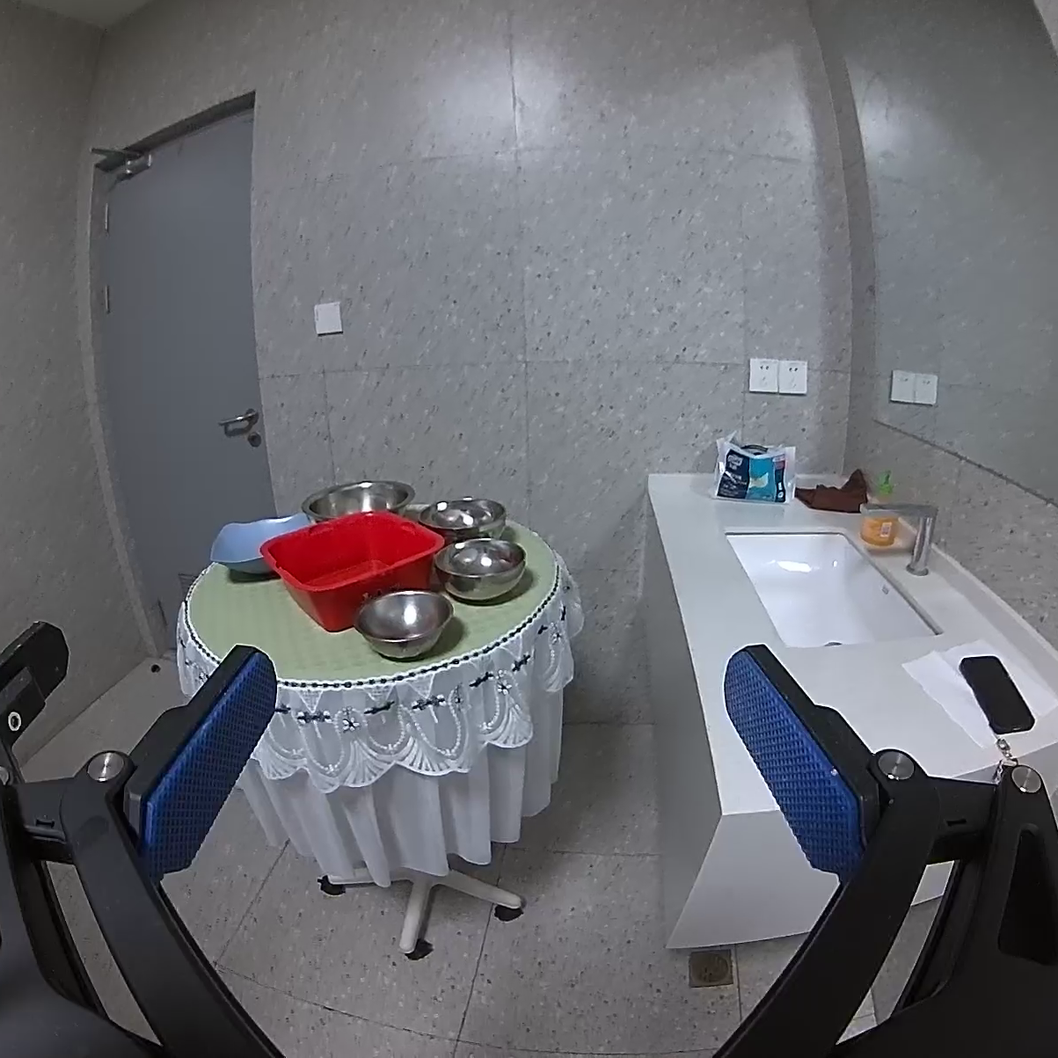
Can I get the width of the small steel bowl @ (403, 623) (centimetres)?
10.9
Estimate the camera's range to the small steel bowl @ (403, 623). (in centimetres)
61.1
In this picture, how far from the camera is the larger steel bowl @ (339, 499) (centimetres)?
94.7
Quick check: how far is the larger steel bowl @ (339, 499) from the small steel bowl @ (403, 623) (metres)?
0.403
